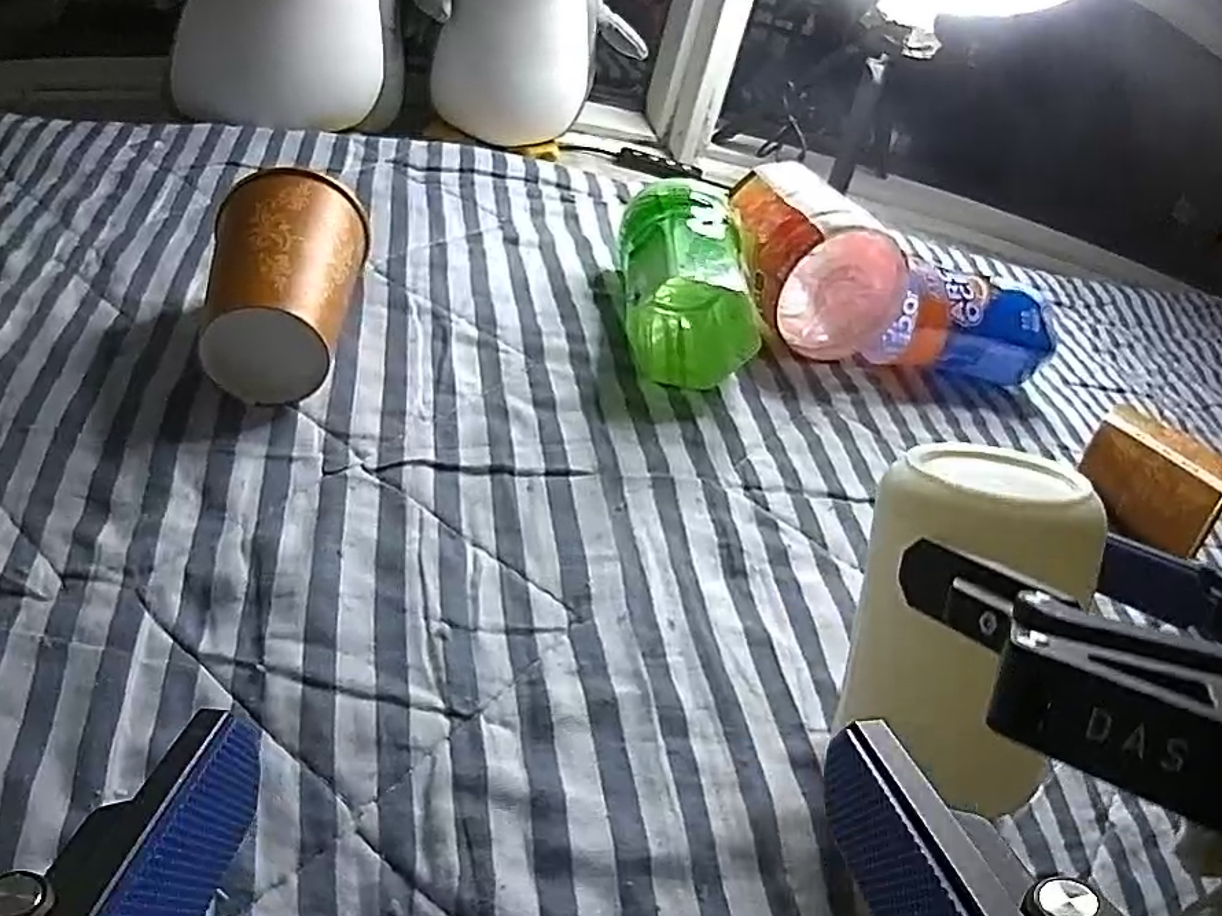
A grasp on the green bottle requires a jaw opening of about 5.9 centimeters.
